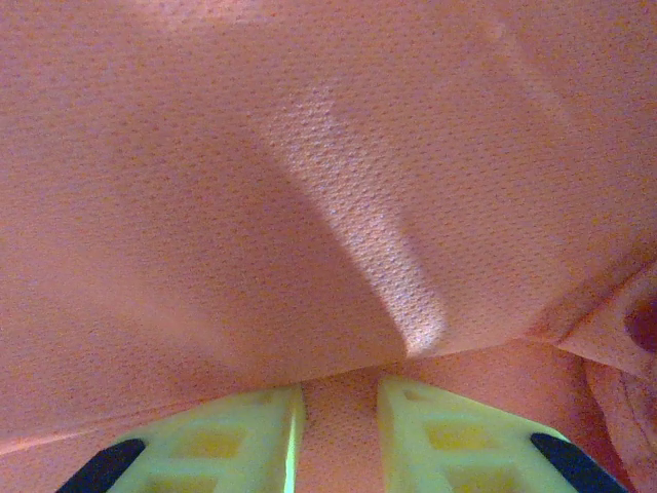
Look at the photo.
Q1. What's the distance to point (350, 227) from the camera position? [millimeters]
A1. Depth: 73 millimeters.

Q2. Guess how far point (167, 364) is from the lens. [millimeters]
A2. Maybe 81 millimeters.

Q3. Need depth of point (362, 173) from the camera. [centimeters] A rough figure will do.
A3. I'd say 7 centimeters.

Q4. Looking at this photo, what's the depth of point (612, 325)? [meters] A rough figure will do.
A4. That's 0.09 meters.

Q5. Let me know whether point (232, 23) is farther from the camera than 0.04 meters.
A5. yep

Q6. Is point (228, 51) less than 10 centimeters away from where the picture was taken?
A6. yep

